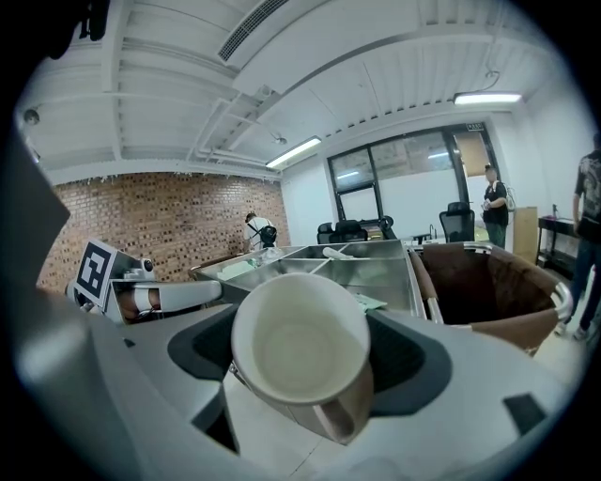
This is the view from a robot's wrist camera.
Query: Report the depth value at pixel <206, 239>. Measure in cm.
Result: roughly 219.1 cm
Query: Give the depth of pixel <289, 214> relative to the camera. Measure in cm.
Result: roughly 371.9 cm
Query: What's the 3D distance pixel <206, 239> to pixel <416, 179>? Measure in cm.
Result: roughly 396.4 cm
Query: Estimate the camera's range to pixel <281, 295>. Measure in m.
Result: roughly 0.096 m
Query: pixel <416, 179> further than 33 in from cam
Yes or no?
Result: yes
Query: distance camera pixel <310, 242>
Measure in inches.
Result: roughly 137.8 in
